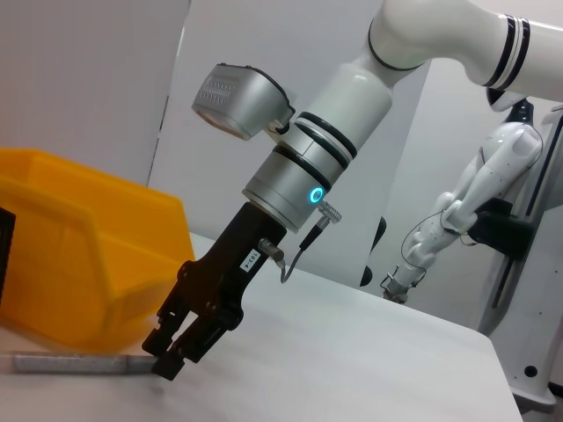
what is distance between the spot at pixel 73,22 and the spot at pixel 145,197
Report lengths in mm. Answer: 249 millimeters
How far away from the viewer does the spot at pixel 549,326 sit in mm? Answer: 1952 millimeters
What distance separates the spot at pixel 51,348 from the spot at pixel 495,172 in mm? Answer: 1726 millimeters
From this vantage point, how far off is the spot at pixel 500,401 in mm? Answer: 579 millimeters
I'd like the distance from the camera to the spot at pixel 145,197. Report lengths in mm. Answer: 538 millimeters
